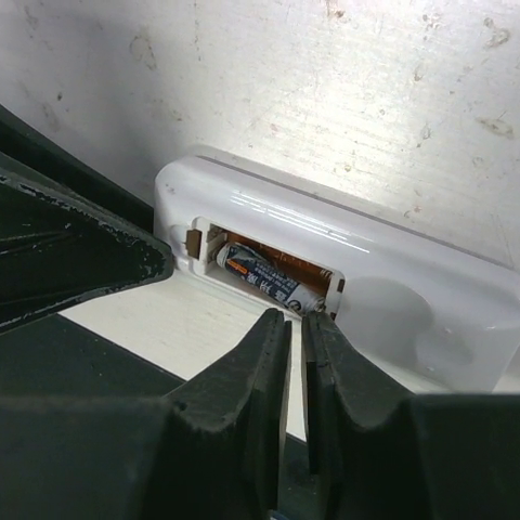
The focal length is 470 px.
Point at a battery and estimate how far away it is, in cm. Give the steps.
Location: (238, 259)
Edge pixels: (220, 248), (322, 310)
Apparent size = sqrt((322 - 220)^2 + (310 - 248)^2) = 119 px
True size ≈ 4.2 cm
Distance = focal length * true size / apparent size = 470 * 4.2 / 119 = 16.6 cm
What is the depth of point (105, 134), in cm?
18.9
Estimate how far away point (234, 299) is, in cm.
17.5
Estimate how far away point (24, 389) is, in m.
0.298
